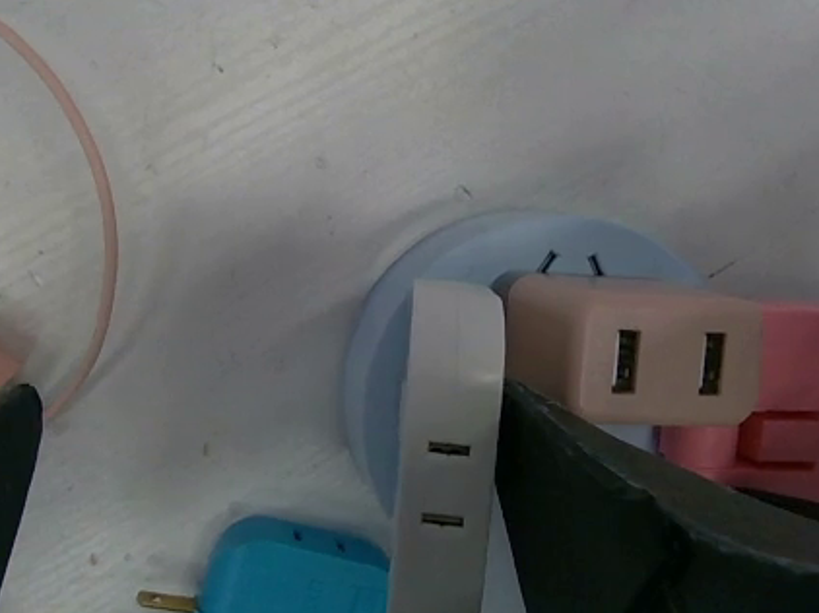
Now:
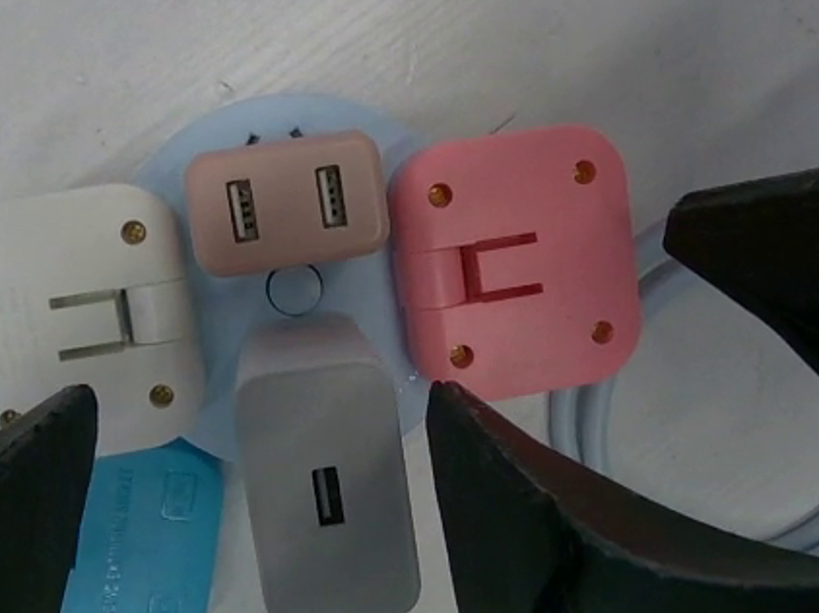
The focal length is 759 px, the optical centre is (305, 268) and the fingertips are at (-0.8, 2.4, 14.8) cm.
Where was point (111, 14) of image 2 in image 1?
[362, 98]
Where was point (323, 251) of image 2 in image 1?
[690, 417]
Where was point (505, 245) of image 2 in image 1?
[789, 418]
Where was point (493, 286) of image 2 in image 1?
[770, 456]
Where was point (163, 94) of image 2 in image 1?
[400, 189]
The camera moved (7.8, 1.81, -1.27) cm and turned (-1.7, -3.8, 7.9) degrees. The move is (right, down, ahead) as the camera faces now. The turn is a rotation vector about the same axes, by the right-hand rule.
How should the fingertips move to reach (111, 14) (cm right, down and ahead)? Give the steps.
Same point in image 1: (362, 98)
Lens distortion: small
Corrected for the turn = (362, 98) rotated by (1.7, 3.8, -7.9) degrees = (388, 63)
Parallax in x = 388 - 111 = 277 px
Pixels from centre = 388 - 305 = 83 px
Depth = (focal length * move right - pixels from centre * move ahead) / parallax = (759 * 7.8 - 83 * (-1.27)) / 277 = (5920.2 - (-105.41)) / 277 = 6025.61 / 277 = 21.8 cm
Right of the camera = (x - centre x) * depth / focal length = (111 - 305) * 21.8 / 759 = -5.6 cm
Down from the camera = (y - centre y) * depth / focal length = (14 - 268) * 21.8 / 759 = -7.3 cm
Offset = (right, down, depth) - fingertips = (-5.6, -7.3, 21.8) - (-0.8, 2.4, 14.8) = (-4.8, -9.7, 7.0) cm
If I closed now, would that point be between the fingertips? no
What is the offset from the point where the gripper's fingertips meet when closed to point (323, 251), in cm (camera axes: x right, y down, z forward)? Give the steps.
Same point in image 1: (690, 417)
Lens distortion: small
Corrected for the turn = (690, 417) rotated by (1.7, 3.8, -7.9) degrees = (770, 339)
Parallax in x = 770 - 323 = 447 px
Pixels from centre = 770 - 305 = 465 px
Depth = (focal length * move right - pixels from centre * move ahead) / parallax = (759 * 7.8 - 465 * (-1.27)) / 447 = (5920.2 - (-590.55)) / 447 = 6510.75 / 447 = 14.6 cm
Right of the camera = (x - centre x) * depth / focal length = (323 - 305) * 14.6 / 759 = 0.3 cm
Down from the camera = (y - centre y) * depth / focal length = (251 - 268) * 14.6 / 759 = -0.3 cm
Offset = (right, down, depth) - fingertips = (0.3, -0.3, 14.6) - (-0.8, 2.4, 14.8) = (1.1, -2.7, -0.2) cm
If I closed now, would that point be between the fingertips? no
